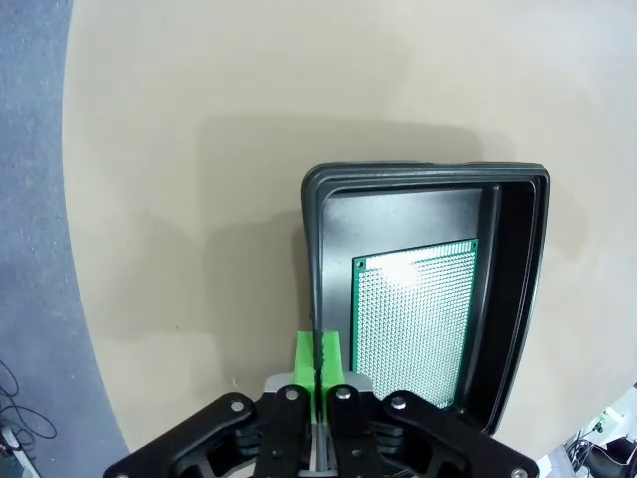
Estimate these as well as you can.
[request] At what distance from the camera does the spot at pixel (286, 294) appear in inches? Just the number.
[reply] 6.6
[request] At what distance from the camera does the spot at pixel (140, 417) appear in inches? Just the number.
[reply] 6.3
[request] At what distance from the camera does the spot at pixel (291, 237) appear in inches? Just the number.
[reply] 6.4
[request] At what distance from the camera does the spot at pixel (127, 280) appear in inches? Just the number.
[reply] 5.6
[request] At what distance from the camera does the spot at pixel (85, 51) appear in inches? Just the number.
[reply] 4.5
